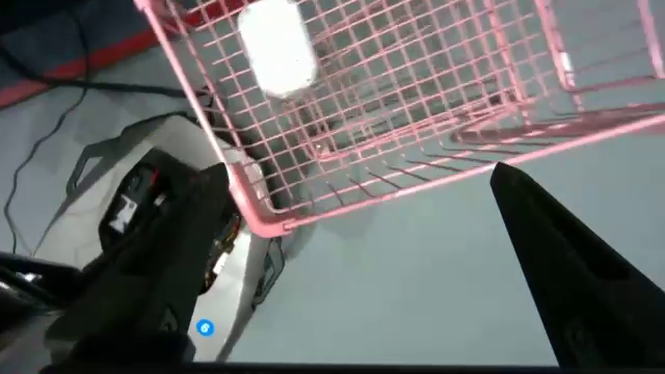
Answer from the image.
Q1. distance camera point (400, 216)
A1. 102.9cm

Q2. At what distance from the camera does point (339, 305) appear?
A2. 111.6cm

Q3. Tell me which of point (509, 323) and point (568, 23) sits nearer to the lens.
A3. point (568, 23)

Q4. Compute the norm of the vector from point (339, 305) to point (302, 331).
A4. 16.3cm

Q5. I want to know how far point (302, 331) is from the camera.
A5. 115.1cm

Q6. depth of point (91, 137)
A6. 107.0cm

